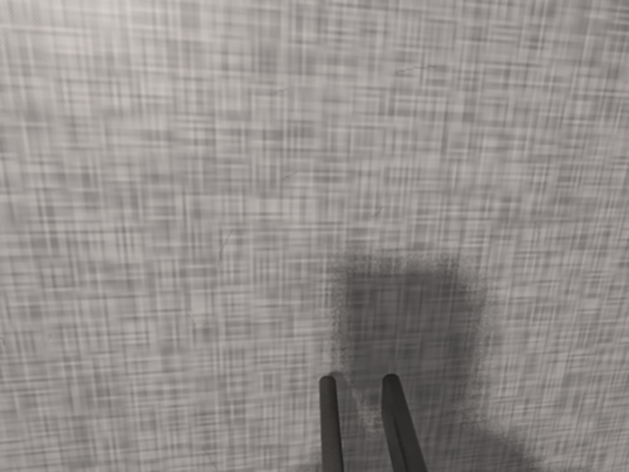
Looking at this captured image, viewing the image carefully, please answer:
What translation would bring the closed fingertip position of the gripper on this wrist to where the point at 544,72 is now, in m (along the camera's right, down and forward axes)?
(0.045, -0.080, -0.002)

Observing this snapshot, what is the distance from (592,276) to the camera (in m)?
0.114

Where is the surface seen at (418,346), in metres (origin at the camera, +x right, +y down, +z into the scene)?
(0.029, 0.031, 0.110)

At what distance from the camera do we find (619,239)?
0.368 feet

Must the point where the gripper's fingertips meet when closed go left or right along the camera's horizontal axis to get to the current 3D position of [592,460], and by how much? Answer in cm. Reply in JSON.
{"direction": "right", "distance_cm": 8.2}

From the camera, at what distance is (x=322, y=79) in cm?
8.8

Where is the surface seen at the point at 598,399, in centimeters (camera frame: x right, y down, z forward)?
(9.1, 5.2, 12.6)

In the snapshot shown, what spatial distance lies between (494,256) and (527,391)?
4.7 centimetres

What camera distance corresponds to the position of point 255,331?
0.101 meters

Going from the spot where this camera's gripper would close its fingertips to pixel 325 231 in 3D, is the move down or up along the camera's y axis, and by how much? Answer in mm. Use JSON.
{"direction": "up", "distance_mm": 41}

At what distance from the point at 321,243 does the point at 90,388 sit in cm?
6.7

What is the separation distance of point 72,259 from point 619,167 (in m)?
0.140

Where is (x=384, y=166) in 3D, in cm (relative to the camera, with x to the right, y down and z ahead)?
(1.7, -1.7, 9.5)

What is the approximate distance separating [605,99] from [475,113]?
36 millimetres

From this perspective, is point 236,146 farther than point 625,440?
No

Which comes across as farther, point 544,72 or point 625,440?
point 625,440

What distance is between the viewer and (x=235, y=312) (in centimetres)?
9.8

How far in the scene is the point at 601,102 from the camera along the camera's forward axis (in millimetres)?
101

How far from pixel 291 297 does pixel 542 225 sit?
7.0cm

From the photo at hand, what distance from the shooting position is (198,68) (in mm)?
83

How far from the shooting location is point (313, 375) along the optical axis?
106 mm

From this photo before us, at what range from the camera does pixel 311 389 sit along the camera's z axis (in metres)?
0.108

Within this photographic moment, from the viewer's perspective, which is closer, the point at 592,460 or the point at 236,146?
the point at 236,146

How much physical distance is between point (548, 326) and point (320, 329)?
0.068 m

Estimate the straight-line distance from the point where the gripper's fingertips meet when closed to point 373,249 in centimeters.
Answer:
3.7
